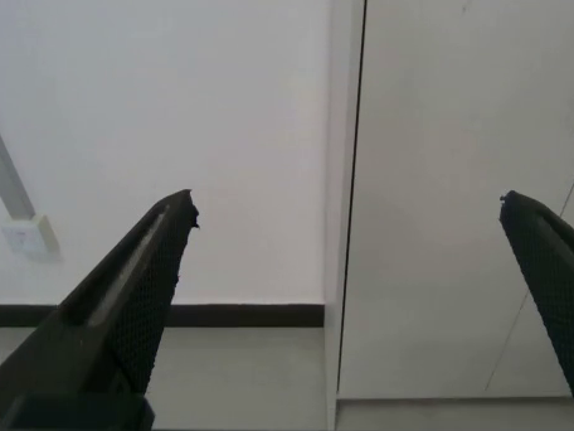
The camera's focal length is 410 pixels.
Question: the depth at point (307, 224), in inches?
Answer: 25.7 in

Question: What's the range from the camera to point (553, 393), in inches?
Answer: 22.6 in

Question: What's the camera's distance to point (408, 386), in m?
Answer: 0.549 m

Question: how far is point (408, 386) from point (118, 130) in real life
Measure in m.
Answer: 0.535 m

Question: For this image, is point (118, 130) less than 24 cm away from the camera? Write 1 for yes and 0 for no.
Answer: 0

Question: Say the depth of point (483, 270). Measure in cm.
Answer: 42.1 cm

